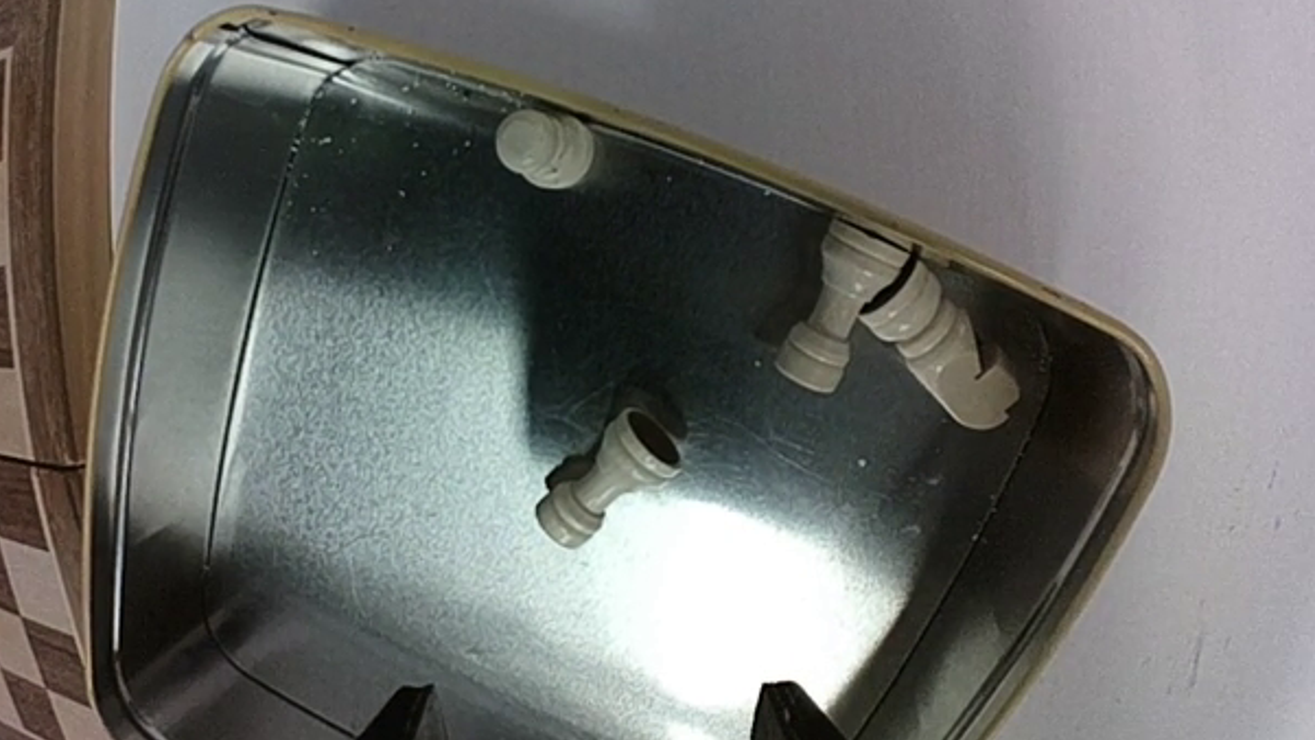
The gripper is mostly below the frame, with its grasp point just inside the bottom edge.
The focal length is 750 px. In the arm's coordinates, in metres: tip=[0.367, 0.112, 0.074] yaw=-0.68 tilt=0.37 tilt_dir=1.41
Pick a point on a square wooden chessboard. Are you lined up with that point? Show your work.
Square wooden chessboard: pixel (14, 283)
Where the gripper would land: (661, 519)
Error right in the picture ≈ -0.177 m
Error up in the picture ≈ 0.059 m
Picture right, in the arm's axes = (cos(yaw), sin(yaw)) = (cos(-0.68), sin(-0.68)) = (0.778, -0.629)
Picture up, in the arm's axes = (-sin(yaw), cos(yaw)) = (0.629, 0.778)
Move = error right × picture right + error up × picture up = -0.177 × (0.778, -0.629) + 0.059 × (0.629, 0.778) = (-0.101, 0.157) m
New position = tip + move = (0.367, 0.112) + (-0.101, 0.157) = (0.266, 0.269) m
Length of the move = √((-0.101)² + 0.157²) = 0.187 m
Lined up (within 0.02 m)? 0.187 ≥ 0.02, so no
